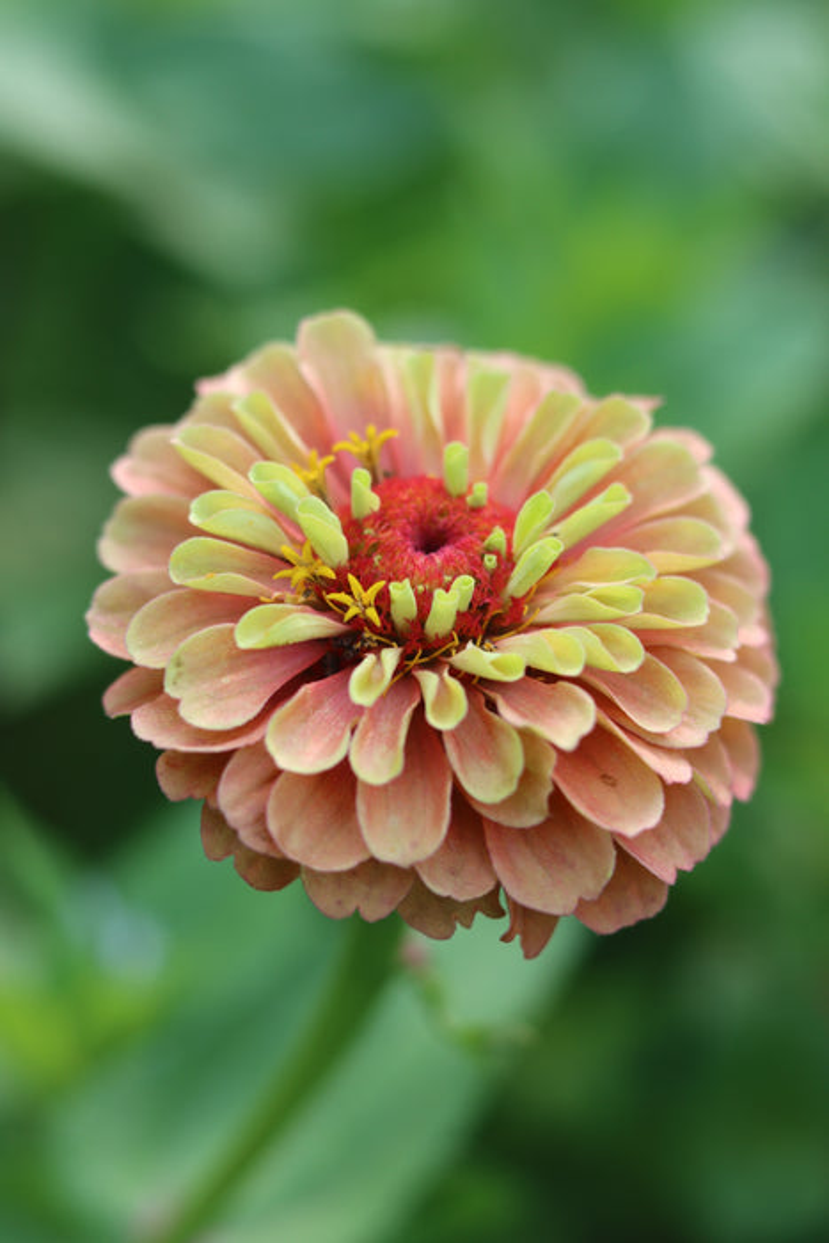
Tell me the distance from the viewpoint to the zinnia flower. I need it in centimeters.

19.1 cm

Now find how far the zinnia flower at (441, 633) is from the peach petal at (231, 677). I need it in centimeters.

2.1 cm

Which of these is closer to the viewer: the red disc floret or the spot at (510, 981)?

The red disc floret

